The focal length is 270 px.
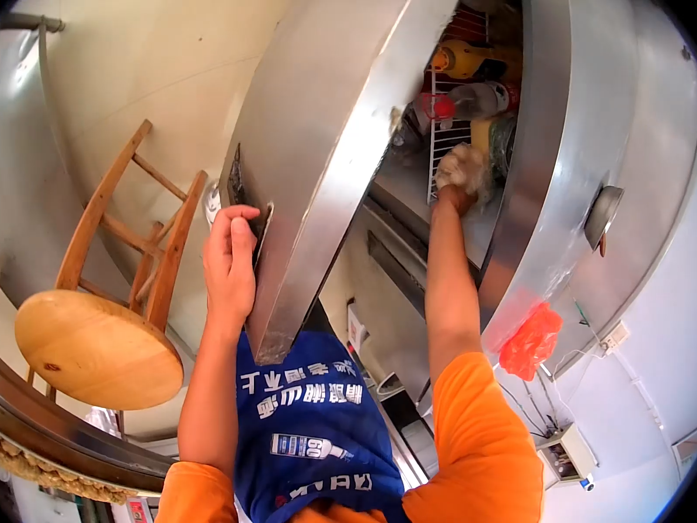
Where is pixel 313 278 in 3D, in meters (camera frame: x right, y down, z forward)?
(-0.033, 0.017, 0.253)

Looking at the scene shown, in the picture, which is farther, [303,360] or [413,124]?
[413,124]

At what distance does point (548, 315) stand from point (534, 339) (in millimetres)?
93

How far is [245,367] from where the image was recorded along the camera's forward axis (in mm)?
489

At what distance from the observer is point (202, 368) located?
0.282 meters

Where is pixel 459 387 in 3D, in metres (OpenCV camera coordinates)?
(0.139, 0.155, 0.283)

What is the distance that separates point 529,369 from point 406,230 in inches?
25.34

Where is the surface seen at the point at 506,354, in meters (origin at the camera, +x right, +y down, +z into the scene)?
(0.532, 0.310, 0.738)

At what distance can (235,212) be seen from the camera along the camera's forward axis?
290 mm

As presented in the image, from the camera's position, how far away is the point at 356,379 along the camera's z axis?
584 millimetres

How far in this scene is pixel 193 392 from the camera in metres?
0.280

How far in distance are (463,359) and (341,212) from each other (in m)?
0.251

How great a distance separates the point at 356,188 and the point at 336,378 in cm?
46.5

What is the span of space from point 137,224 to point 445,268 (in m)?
0.923

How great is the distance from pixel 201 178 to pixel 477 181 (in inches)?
30.31

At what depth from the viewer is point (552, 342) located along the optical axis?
0.683 metres

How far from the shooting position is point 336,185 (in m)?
0.201

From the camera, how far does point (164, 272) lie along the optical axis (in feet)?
1.227

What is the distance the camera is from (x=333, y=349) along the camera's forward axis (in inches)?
25.67
